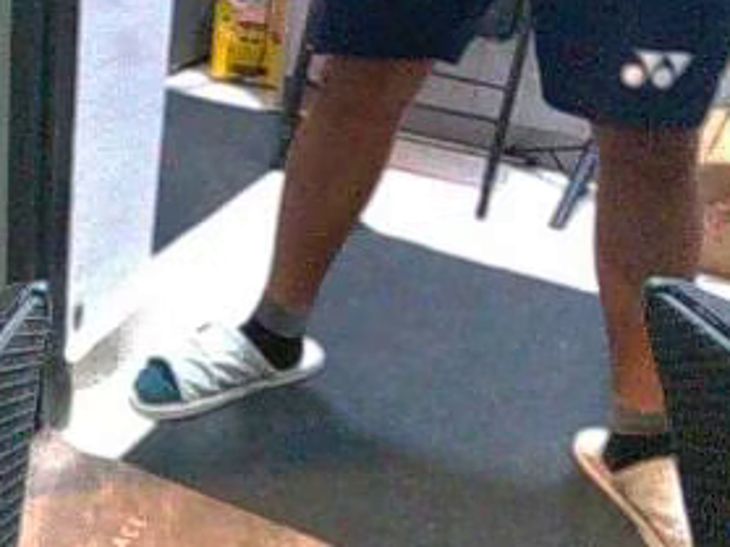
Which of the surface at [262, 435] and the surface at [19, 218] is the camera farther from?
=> surface at [262, 435]
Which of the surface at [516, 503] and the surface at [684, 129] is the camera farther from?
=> surface at [516, 503]
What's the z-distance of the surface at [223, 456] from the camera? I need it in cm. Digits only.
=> 120
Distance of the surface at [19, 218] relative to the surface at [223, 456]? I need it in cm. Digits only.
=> 36
